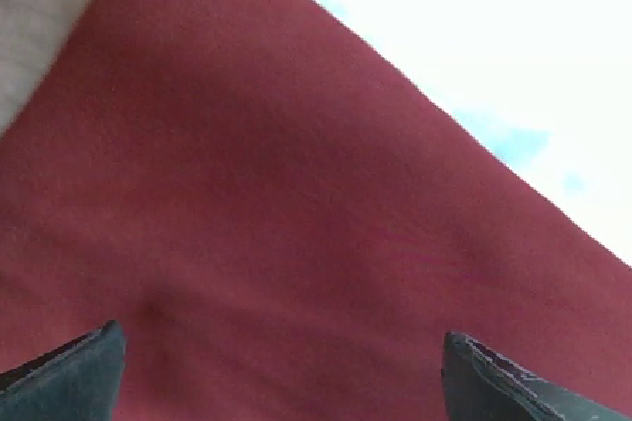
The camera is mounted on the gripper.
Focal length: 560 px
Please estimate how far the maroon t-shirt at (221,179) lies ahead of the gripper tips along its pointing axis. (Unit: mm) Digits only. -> 38
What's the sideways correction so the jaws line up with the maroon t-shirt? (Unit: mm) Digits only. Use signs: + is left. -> 17
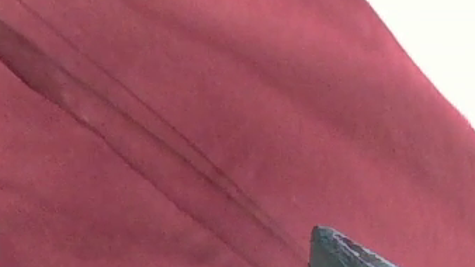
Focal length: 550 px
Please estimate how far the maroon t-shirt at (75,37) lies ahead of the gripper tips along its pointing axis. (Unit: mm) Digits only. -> 91
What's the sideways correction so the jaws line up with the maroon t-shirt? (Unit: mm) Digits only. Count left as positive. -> 32
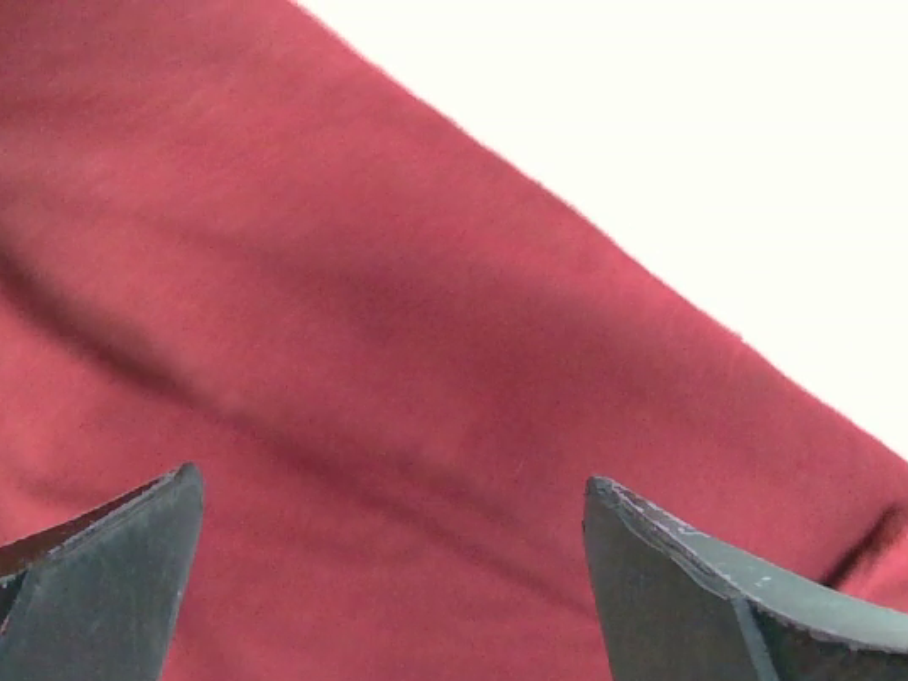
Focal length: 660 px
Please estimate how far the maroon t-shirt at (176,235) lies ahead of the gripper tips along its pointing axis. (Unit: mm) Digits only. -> 80
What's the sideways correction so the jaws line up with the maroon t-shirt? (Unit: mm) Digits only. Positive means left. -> 66
